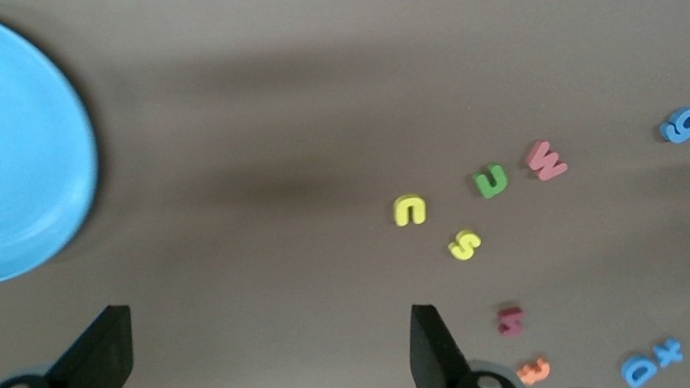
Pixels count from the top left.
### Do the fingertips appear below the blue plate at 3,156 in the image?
yes

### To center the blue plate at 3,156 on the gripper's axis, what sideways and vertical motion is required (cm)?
20.0 left, then 3.4 up

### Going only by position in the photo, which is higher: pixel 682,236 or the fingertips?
pixel 682,236

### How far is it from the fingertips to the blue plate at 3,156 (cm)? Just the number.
26.4

